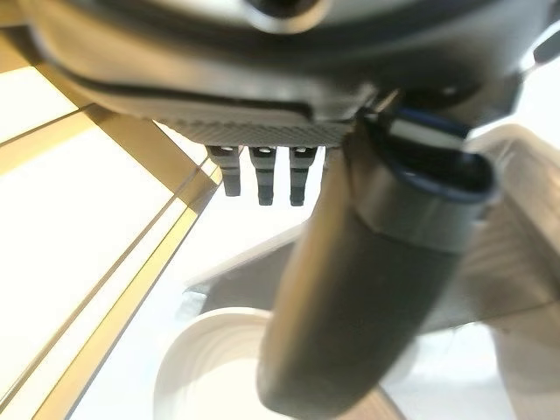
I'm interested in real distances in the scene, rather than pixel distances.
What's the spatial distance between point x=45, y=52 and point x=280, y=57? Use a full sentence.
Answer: The 3D distance between point x=45, y=52 and point x=280, y=57 comes to 46 millimetres.
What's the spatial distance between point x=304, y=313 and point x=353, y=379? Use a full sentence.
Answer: The 3D distance between point x=304, y=313 and point x=353, y=379 comes to 27 millimetres.
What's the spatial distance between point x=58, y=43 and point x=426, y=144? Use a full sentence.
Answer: The 3D distance between point x=58, y=43 and point x=426, y=144 comes to 72 millimetres.
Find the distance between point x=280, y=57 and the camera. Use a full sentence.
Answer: Point x=280, y=57 sits 48 millimetres from the camera.
